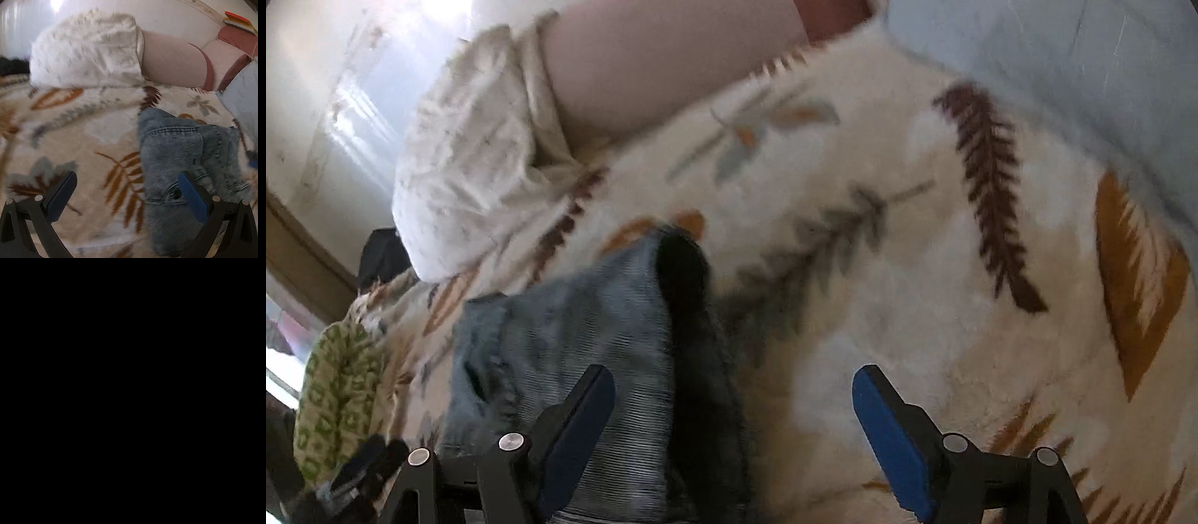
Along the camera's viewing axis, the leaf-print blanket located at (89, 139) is 21.7 centimeters out.
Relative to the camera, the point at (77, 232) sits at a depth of 10.5 centimeters.
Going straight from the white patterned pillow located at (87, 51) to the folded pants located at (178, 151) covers 33.0 centimeters.
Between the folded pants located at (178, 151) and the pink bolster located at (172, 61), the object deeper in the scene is the pink bolster.
